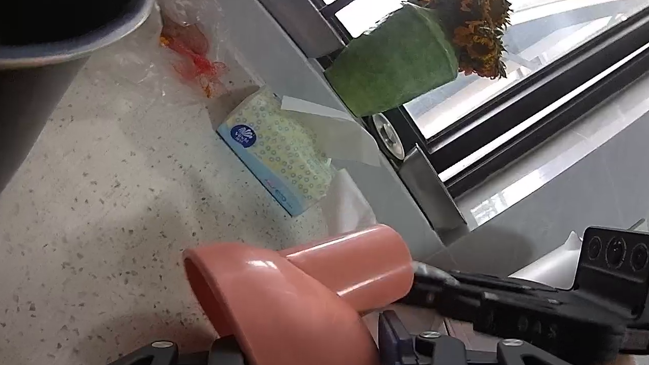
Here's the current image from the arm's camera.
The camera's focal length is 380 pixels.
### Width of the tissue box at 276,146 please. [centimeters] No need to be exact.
7 centimeters

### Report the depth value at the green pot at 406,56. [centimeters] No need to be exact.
43 centimeters

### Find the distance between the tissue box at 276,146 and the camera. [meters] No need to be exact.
0.37 meters

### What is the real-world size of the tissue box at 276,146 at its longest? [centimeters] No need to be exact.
13 centimeters

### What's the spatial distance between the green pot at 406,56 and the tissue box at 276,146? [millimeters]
202 millimeters

